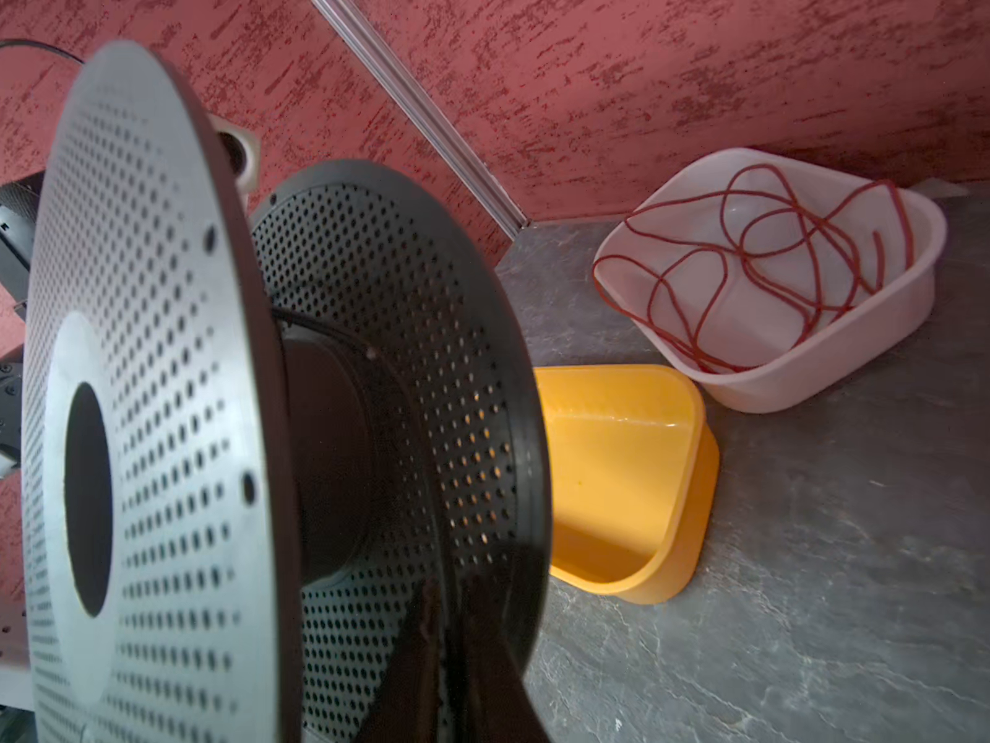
Considering only the image's vertical axis, the way the empty yellow tub at pixel (627, 475) lies from the white tub at pixel (910, 302) is down.
The side of the image the empty yellow tub at pixel (627, 475) must move toward to reach the white tub at pixel (910, 302) is the right.
